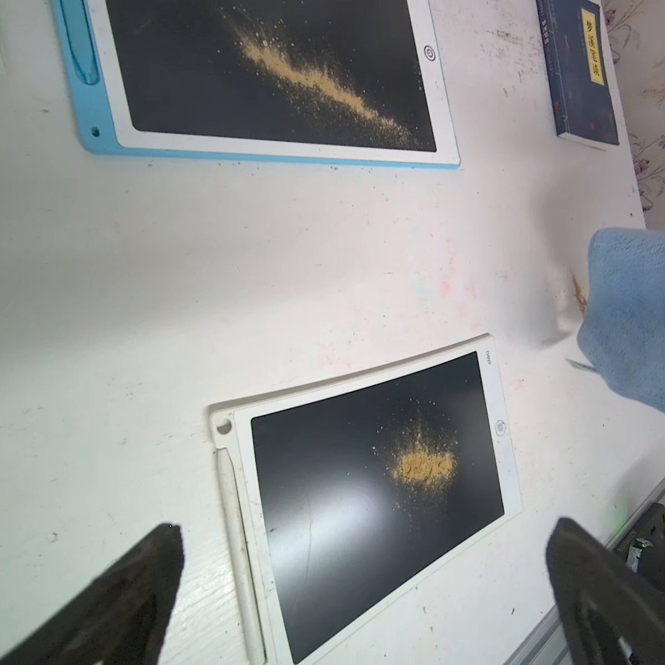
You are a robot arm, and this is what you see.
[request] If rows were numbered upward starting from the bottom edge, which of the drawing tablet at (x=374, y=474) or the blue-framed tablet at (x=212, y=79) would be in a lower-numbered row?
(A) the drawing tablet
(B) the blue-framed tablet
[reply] (A) the drawing tablet
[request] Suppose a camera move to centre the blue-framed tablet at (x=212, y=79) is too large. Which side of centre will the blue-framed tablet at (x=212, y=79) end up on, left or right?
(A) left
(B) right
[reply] (B) right
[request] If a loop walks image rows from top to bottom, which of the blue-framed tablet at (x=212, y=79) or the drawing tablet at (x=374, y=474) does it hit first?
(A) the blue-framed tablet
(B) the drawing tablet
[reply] (A) the blue-framed tablet
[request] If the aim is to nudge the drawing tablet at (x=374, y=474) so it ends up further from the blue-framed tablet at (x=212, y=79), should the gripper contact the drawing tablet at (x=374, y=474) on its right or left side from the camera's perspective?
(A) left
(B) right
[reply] (A) left
